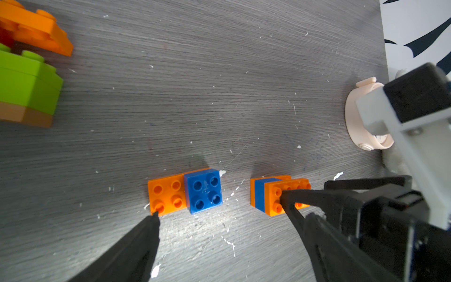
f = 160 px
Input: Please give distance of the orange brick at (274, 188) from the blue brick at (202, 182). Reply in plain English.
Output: Straight-line distance, the orange brick at (274, 188) to the blue brick at (202, 182): 0.077 m.
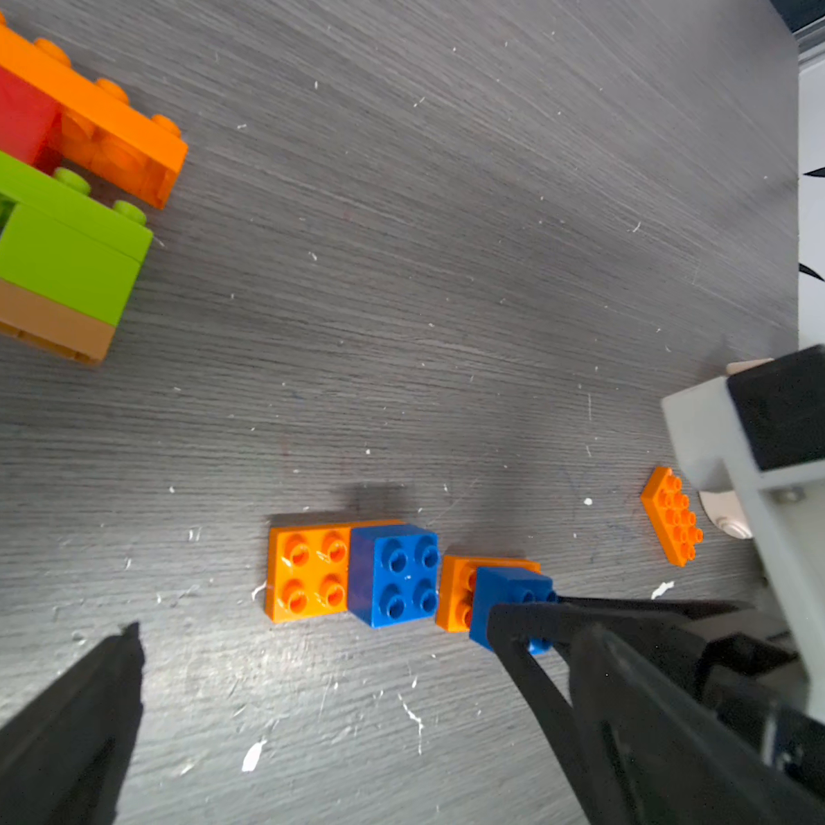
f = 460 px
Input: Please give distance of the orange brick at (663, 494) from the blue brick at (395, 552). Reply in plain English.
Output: Straight-line distance, the orange brick at (663, 494) to the blue brick at (395, 552): 0.253 m.
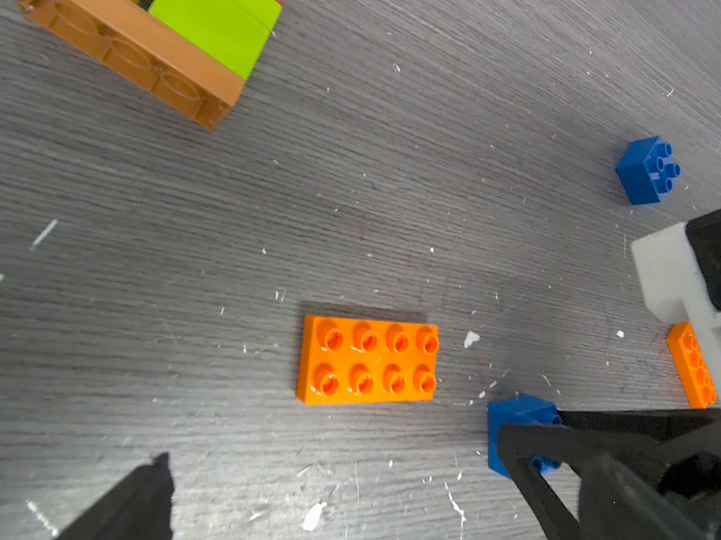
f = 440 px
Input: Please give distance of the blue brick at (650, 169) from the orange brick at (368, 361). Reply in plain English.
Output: Straight-line distance, the blue brick at (650, 169) to the orange brick at (368, 361): 0.238 m.
